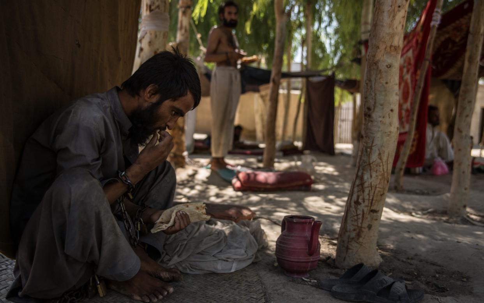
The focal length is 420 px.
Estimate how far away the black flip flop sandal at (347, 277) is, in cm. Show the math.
Endpoints: (319, 288), (369, 267)
True size ≈ 28.7 cm
Apparent size = √((369 - 319)² + (288 - 267)²) = 54 px
Depth = focal length × true size / apparent size = 420 × 28.7 / 54 = 223.2 cm
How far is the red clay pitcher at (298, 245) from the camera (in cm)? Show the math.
Endpoints: (297, 214), (297, 276)
True size ≈ 35.0 cm
Apparent size = 276 - 214 = 62 px
Depth = focal length × true size / apparent size = 420 × 35.0 / 62 = 237.1 cm
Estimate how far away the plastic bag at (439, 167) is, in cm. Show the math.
Endpoints: (439, 157), (439, 175)
True size ≈ 31.1 cm
Apparent size = 175 - 157 = 18 px
Depth = focal length × true size / apparent size = 420 × 31.1 / 18 = 725.7 cm
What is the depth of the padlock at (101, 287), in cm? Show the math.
Endpoints: (96, 275), (102, 297)
True size ≈ 10.7 cm
Apparent size = √((102 - 96)² + (297 - 275)²) = 23 px
Depth = focal length × true size / apparent size = 420 × 10.7 / 23 = 195.4 cm
